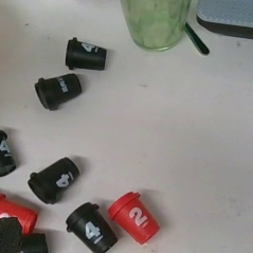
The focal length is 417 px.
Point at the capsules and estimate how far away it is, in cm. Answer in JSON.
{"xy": [82, 218], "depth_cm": 36.5}
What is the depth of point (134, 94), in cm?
45.7
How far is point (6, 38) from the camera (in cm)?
50.4
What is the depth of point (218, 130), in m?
0.43
